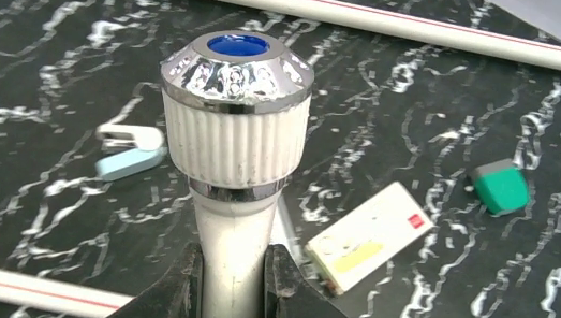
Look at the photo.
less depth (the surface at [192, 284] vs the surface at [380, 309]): The surface at [192, 284]
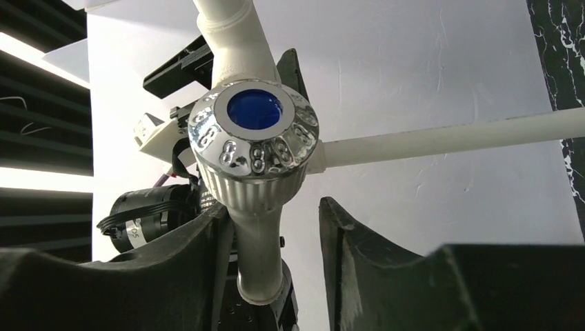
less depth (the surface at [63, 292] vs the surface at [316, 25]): The surface at [63, 292]
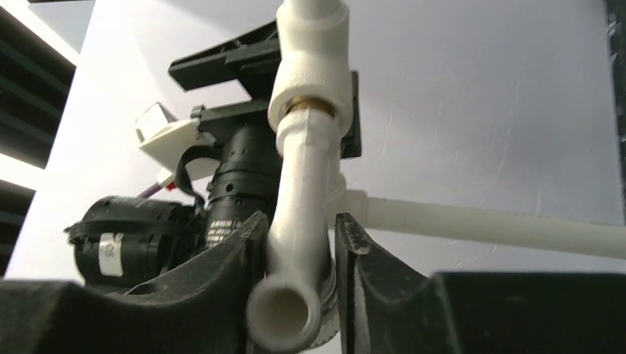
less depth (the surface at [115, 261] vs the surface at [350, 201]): The surface at [115, 261]
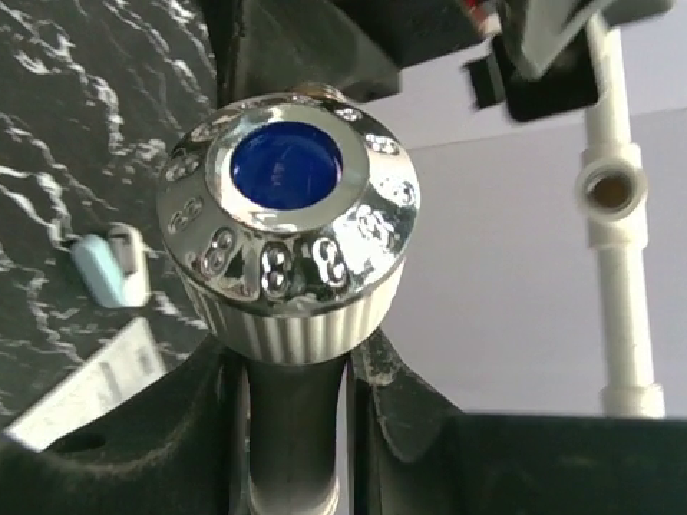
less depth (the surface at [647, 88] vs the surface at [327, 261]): The surface at [327, 261]
